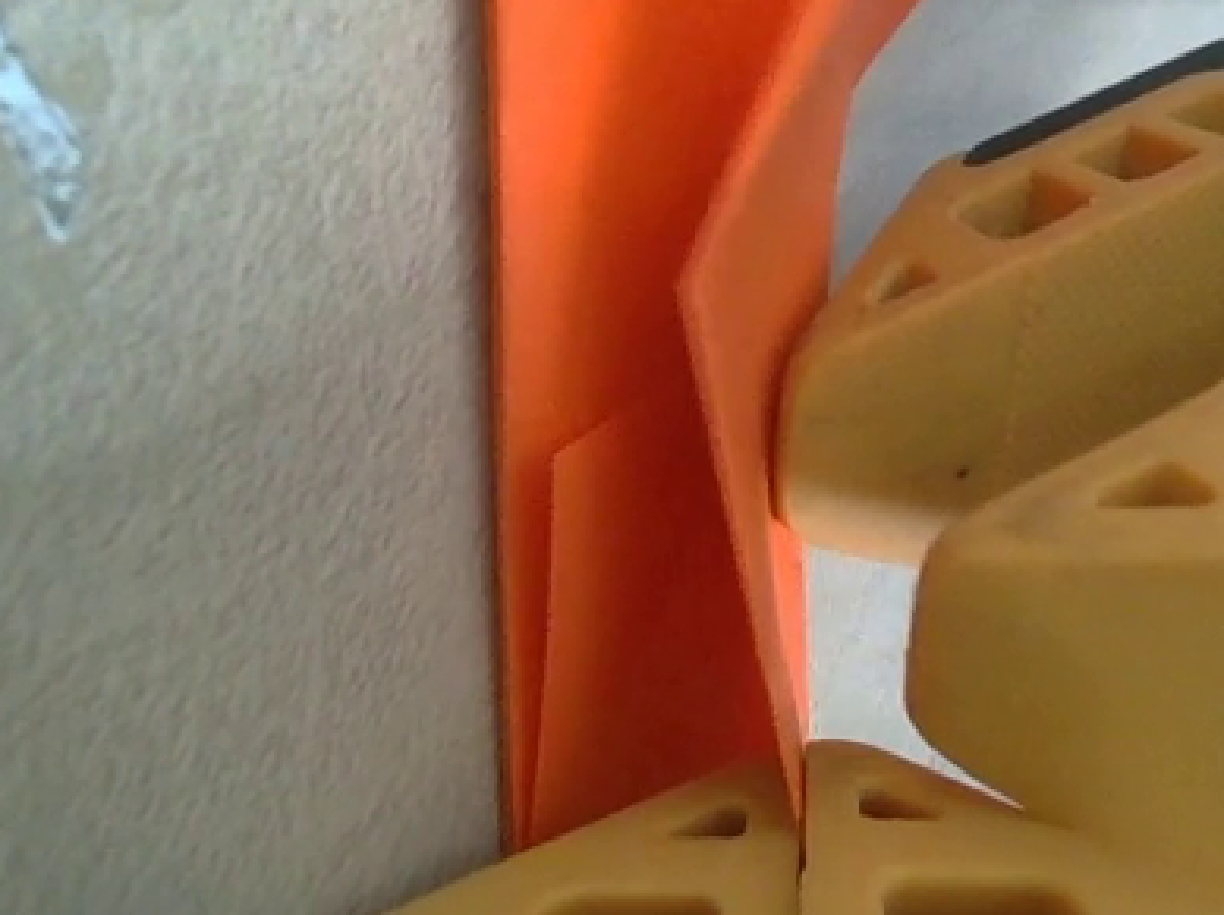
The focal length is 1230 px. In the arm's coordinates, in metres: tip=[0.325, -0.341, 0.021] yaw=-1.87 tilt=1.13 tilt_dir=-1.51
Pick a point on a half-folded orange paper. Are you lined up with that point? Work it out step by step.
Half-folded orange paper: at (624, 80)
Going straight down, the gripper lands at: (794, 801)
Offset right in the image ≈ -0.011 m
Offset up in the image ≈ 0.054 m
Image right, in the arm's axes = (cos(yaw), sin(yaw)) = (cos(-1.87), sin(-1.87)) = (-0.295, -0.956)
Image up, in the arm's axes = (-sin(yaw), cos(yaw)) = (0.956, -0.295)
Move = offset right · image right + offset up · image up = -0.011 · (-0.295, -0.956) + 0.054 · (0.956, -0.295) = (0.055, -0.005) m
Target = tip + move = (0.325, -0.341) + (0.055, -0.005) = (0.380, -0.346) m
Distance to move = √(0.055² + (-0.005)²) = 0.055 m
Lined up (within 0.02 m)? 0.055 ≥ 0.02, so no
